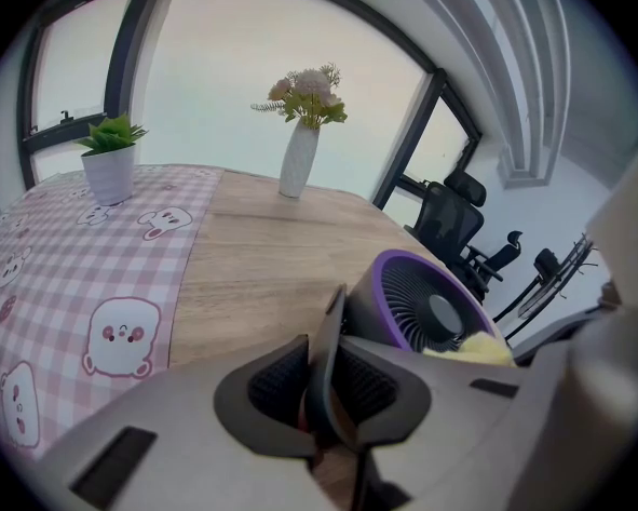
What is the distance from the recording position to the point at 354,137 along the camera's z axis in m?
0.88

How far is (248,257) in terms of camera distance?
0.20 metres

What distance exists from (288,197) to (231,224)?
0.21 metres

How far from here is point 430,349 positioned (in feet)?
0.35

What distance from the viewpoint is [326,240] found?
0.30 m

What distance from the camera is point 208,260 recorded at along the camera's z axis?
171 mm

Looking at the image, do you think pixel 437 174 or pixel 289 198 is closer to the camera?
pixel 289 198

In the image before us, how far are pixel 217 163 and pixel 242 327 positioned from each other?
0.94m

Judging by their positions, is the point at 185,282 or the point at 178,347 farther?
the point at 185,282

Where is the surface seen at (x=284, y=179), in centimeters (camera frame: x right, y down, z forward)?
(-8.6, -18.9, 38.0)

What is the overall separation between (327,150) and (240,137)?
0.50 m

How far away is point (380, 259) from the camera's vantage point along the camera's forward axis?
0.13 m

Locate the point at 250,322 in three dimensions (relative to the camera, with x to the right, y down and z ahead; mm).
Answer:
(-63, 62, 138)

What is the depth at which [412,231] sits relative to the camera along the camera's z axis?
878mm

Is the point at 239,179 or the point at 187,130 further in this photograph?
the point at 187,130

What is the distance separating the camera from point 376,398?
0.06 meters

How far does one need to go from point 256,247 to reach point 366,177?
1.13 metres
